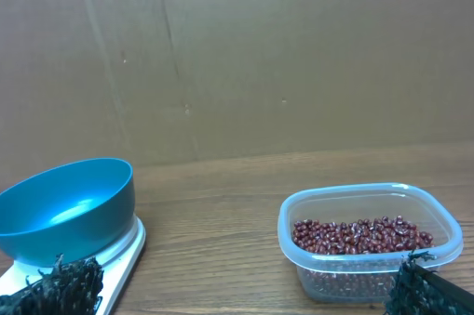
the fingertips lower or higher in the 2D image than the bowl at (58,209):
Lower
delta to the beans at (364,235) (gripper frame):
11.8 centimetres right; 12.5 centimetres down; 18.5 centimetres forward
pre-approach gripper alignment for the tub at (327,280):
6.8 centimetres right; 13.3 centimetres down
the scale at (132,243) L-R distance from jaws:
14.7 centimetres left
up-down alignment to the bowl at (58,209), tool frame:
15.6 centimetres down
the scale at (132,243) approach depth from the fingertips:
22.8 centimetres
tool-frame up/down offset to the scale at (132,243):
17.3 centimetres down
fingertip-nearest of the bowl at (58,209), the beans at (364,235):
The beans
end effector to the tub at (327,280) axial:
13.1 centimetres
